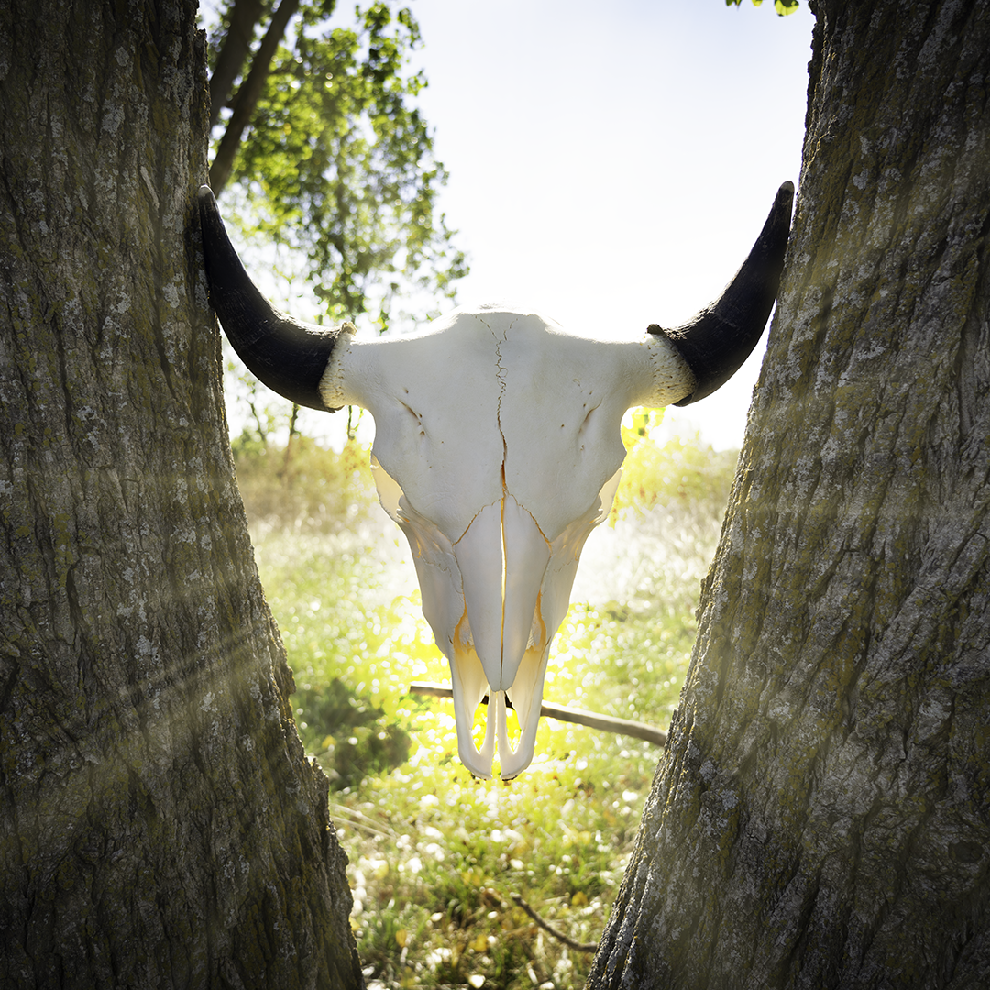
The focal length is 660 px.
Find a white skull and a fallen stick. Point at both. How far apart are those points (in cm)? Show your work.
White skull: pixel (496, 449), depth ≈ 62.8 cm
Fallen stick: pixel (567, 715), depth ≈ 103.3 cm
Gap in the image plane ≈ 40.2 cm
Depth gap = 103.3 - 62.8 = 40.5 cm
Distance = √(gap in the image plane² + depth gap²) = √(40.2² + 40.5²) = 57.1 cm
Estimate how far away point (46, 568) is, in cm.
56.2
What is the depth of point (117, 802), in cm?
58.4
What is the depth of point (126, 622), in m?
0.59
